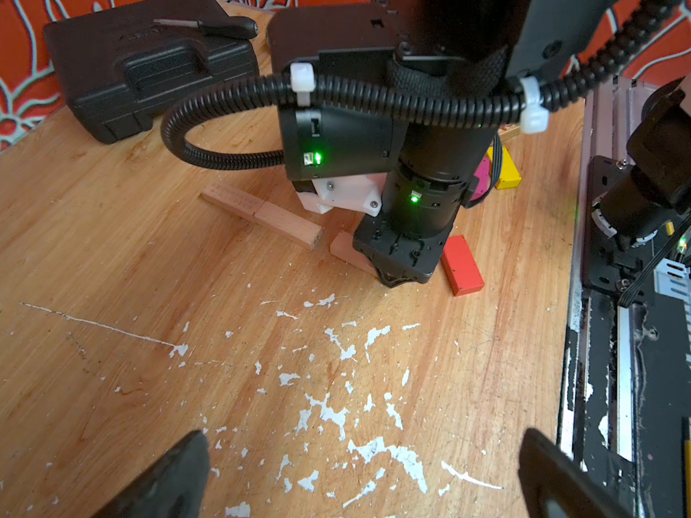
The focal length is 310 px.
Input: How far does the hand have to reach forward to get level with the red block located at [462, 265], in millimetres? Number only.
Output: 237
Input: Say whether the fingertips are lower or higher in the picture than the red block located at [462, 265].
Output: lower
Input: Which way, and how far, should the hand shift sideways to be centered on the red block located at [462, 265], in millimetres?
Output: right 105
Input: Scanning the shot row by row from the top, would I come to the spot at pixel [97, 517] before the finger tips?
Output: no
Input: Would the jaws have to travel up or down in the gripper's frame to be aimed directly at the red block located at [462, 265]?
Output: down
